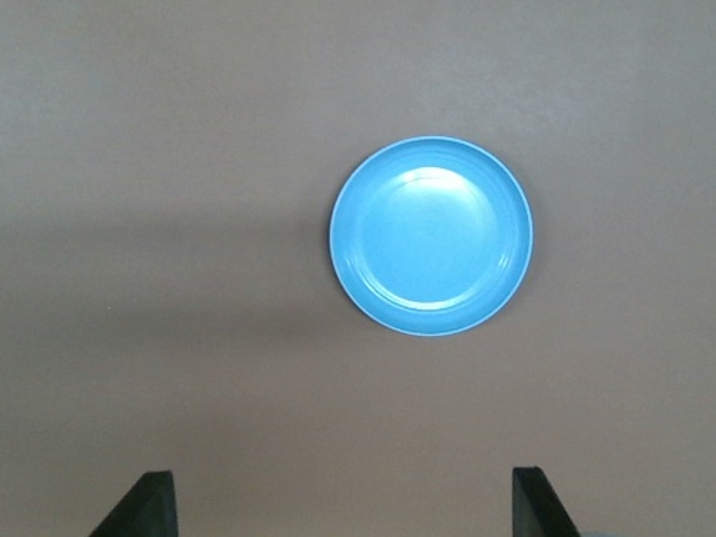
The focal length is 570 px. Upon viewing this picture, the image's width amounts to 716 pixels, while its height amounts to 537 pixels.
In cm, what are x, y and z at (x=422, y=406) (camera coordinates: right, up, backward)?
(7.0, -14.8, -61.4)

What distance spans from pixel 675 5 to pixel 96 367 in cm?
68.8

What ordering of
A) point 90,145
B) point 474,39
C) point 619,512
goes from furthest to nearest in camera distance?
point 619,512, point 90,145, point 474,39

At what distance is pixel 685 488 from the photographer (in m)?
0.618

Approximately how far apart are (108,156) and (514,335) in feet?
1.477

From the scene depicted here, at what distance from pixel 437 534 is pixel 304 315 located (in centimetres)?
29.6

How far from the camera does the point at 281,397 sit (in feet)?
2.036

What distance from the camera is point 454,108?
55.2cm

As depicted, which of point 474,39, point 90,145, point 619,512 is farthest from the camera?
point 619,512

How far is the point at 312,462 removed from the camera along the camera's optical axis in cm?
63.4

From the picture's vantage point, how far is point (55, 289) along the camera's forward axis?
2.000ft

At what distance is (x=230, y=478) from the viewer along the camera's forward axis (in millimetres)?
643

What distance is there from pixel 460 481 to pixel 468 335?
0.171 meters

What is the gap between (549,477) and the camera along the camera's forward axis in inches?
24.55

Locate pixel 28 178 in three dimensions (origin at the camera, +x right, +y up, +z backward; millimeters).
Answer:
(-331, 91, -587)

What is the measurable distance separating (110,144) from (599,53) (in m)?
0.486

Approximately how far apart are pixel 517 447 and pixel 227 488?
12.83 inches

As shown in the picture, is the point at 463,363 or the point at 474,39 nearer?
the point at 474,39

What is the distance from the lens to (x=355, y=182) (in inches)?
21.78

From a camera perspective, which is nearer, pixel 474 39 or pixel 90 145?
pixel 474 39

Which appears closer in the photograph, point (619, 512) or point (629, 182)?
point (629, 182)

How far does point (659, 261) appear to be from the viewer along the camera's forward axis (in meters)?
0.570

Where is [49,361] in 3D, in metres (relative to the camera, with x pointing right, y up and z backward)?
(-0.331, -0.100, -0.626)
